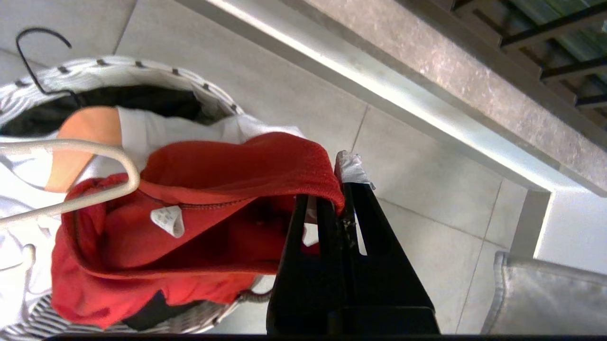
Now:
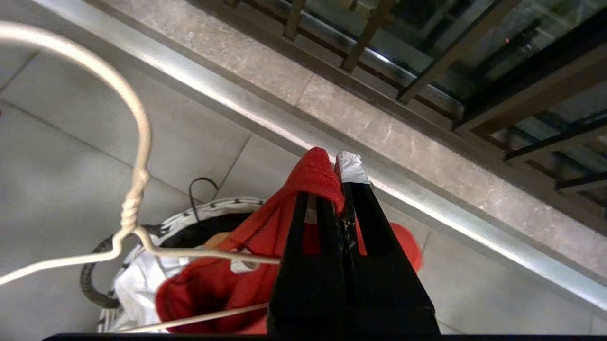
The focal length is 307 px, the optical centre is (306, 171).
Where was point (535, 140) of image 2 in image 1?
out of view
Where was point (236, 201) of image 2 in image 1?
[99, 62]
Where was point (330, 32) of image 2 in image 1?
out of view
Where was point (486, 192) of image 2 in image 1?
[428, 54]
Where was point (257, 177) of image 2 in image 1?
[159, 48]
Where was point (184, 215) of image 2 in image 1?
[19, 85]
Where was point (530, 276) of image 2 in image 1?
[458, 147]
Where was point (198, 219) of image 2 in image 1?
[44, 90]
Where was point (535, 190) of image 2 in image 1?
[479, 50]
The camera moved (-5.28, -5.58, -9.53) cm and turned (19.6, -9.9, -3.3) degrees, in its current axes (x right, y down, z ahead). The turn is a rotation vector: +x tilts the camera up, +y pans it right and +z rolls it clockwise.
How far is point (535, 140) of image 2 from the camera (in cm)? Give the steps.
Same point in image 1: out of view, so can't triangulate
Depth by eye ≈ 67.2 cm
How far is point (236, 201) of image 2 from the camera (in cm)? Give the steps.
Same point in image 1: (99, 62)
Lens distortion: small
Without the rotation = (99, 62) rotated by (-19.6, 9.9, 3.3) degrees = (181, 167)
Parallax in x = 181 - 236 = -55 px
Pixels from centre = 181 - 306 = -125 px
Depth = (focal length * move right - pixels from centre * move ahead) / parallax = (307 * (-5.28) - (-125) * (-9.53)) / (-55) = (-1620.96 - 1191.25) / (-55) = -2812.21 / (-55) = 51.1 cm
